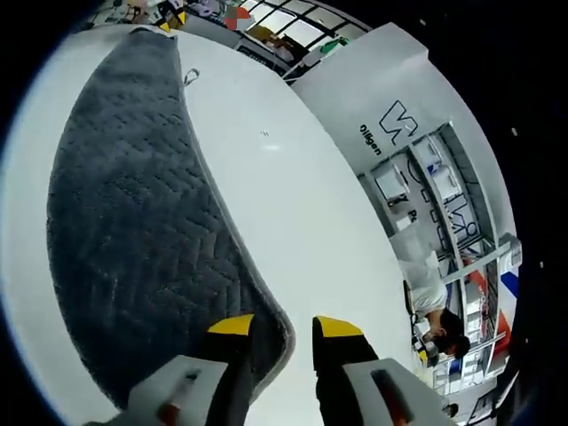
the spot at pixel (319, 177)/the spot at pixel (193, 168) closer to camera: The spot at pixel (193, 168)
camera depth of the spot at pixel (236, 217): 7.9 inches
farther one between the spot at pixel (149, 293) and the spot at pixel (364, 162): The spot at pixel (364, 162)
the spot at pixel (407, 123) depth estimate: 65.0 inches
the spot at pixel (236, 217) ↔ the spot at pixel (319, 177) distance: 11.4 inches
